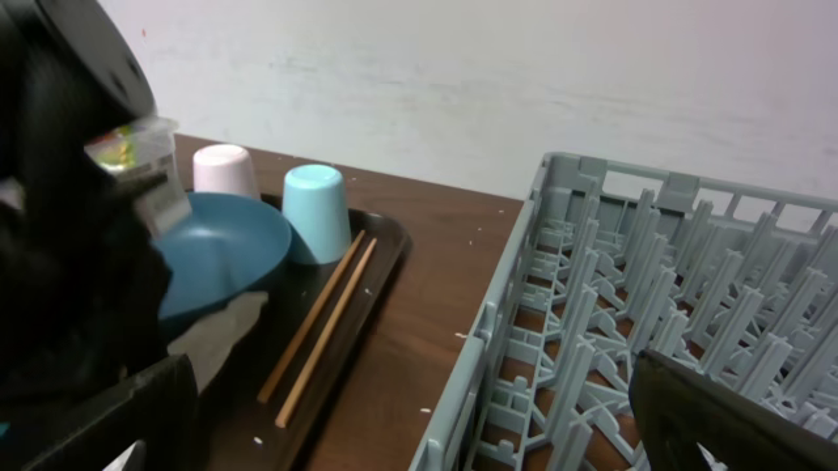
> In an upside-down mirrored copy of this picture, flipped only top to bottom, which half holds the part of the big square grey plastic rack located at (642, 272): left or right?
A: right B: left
A: right
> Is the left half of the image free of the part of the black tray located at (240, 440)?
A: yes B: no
B: no
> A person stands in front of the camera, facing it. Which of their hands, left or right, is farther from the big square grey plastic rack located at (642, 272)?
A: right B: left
A: right
